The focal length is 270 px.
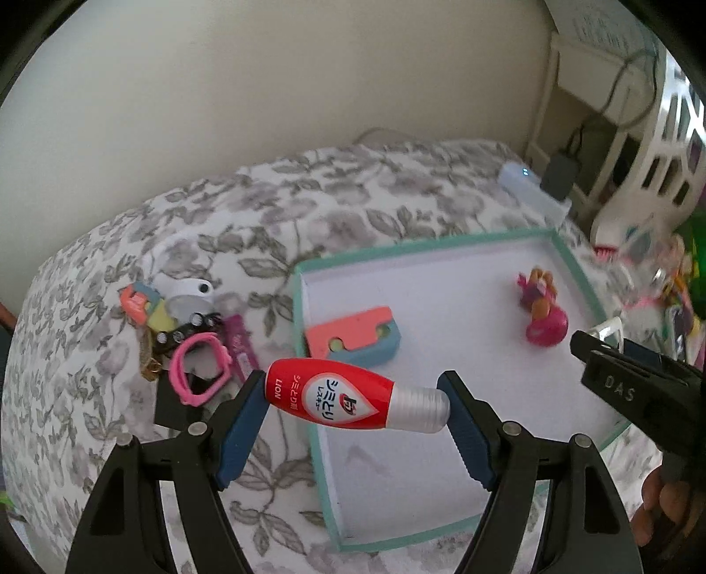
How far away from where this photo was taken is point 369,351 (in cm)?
19.8

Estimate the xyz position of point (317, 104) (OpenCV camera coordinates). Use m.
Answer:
(-0.056, -0.322, 0.351)

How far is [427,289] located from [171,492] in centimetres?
30.6

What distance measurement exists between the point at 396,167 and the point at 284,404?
0.352 m

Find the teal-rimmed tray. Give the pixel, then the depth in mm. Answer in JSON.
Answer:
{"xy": [305, 318], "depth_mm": 225}

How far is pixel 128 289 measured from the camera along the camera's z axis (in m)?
0.248

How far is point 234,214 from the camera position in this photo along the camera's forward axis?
1.051ft

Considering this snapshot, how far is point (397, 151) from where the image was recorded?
1.221 ft

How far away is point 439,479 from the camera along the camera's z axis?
16.2 centimetres

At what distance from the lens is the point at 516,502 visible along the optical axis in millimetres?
43

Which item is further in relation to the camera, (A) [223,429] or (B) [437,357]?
(B) [437,357]

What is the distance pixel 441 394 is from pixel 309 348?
122 mm

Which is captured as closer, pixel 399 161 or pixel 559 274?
pixel 559 274

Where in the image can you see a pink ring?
[201,369]

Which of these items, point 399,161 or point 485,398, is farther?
point 399,161

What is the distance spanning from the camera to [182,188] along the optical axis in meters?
0.380

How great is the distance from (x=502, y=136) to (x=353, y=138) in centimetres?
31.0

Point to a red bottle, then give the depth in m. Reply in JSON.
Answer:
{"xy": [349, 398], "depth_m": 0.098}

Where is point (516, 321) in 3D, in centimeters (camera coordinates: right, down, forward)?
(15.4, 1.6, 21.9)

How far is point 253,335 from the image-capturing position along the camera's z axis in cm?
23.4

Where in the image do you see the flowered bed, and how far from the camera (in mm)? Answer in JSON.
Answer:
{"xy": [309, 199], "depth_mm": 321}
